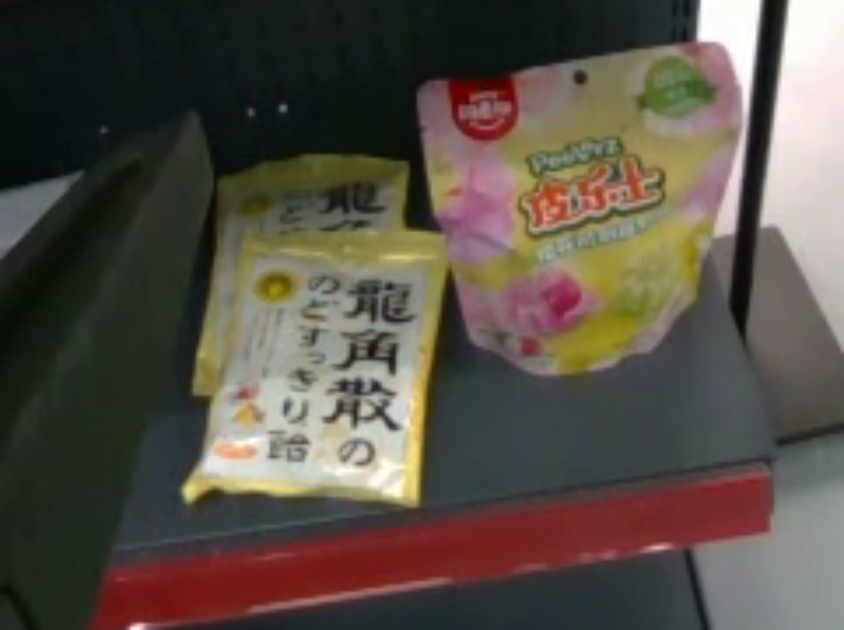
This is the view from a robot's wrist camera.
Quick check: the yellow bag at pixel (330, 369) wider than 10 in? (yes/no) no
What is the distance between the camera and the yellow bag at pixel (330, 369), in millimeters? about 697 mm
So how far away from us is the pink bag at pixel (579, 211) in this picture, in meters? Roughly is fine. about 0.65 m
